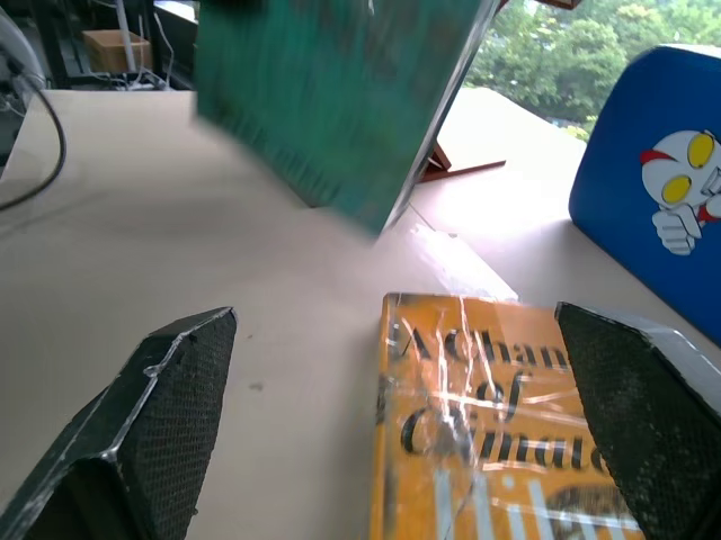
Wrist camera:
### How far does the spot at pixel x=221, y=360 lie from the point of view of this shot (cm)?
about 9.1 centimeters

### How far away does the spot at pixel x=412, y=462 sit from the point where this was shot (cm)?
about 21.0 centimeters

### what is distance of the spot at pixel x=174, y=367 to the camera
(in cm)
about 7.0 centimeters

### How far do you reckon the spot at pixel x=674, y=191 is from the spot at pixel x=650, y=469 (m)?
about 0.351 meters

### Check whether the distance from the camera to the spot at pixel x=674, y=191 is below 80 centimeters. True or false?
true

